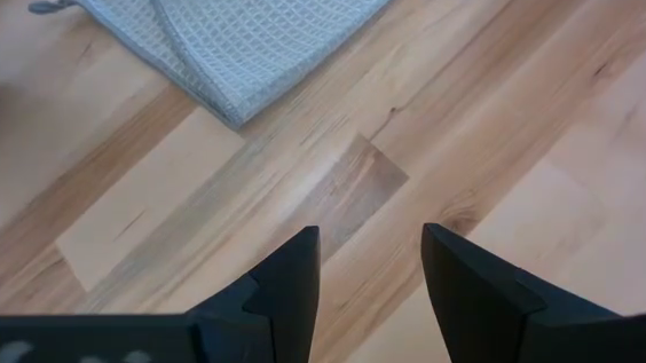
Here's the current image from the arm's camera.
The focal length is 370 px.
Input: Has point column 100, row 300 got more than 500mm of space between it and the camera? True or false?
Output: false
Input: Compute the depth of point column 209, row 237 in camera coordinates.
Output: 222mm
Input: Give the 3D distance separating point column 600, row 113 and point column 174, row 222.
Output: 254mm
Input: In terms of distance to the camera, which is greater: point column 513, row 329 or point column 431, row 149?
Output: point column 431, row 149
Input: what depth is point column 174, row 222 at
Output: 228mm
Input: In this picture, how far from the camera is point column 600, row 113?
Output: 199mm
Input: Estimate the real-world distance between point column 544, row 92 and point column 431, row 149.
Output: 73mm
